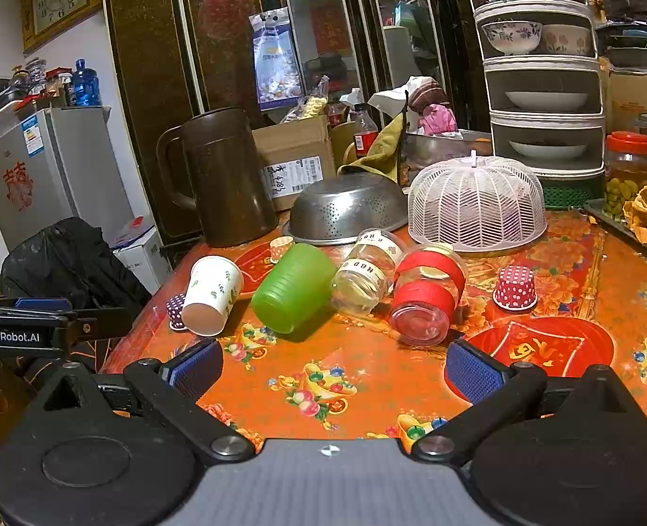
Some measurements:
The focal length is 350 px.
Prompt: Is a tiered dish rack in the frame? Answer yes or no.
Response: Yes.

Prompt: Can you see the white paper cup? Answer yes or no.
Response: Yes.

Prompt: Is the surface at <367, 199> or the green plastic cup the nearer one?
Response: The green plastic cup.

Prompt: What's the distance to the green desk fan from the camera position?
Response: The camera can't see the green desk fan from here.

